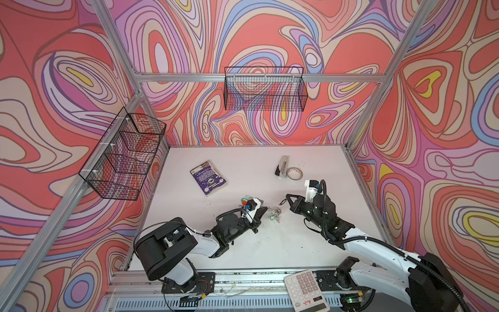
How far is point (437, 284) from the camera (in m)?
0.44
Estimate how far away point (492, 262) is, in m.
0.53
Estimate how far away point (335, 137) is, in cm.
126.6
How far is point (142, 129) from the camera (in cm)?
100.6
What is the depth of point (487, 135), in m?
0.54
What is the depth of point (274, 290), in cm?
74.0
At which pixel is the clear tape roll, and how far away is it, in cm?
(294, 174), 109.2 cm
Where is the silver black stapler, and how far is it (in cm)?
(281, 170), 108.3 cm
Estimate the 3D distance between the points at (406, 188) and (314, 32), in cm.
78.0
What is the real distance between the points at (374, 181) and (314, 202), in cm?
61.5
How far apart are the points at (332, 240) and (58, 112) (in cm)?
91.4
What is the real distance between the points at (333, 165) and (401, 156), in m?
0.36
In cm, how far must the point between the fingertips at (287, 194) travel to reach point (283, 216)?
16.1
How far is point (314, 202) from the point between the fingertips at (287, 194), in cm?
20.0
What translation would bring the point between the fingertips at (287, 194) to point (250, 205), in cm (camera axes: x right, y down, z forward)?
-15.9, 1.5, -14.7
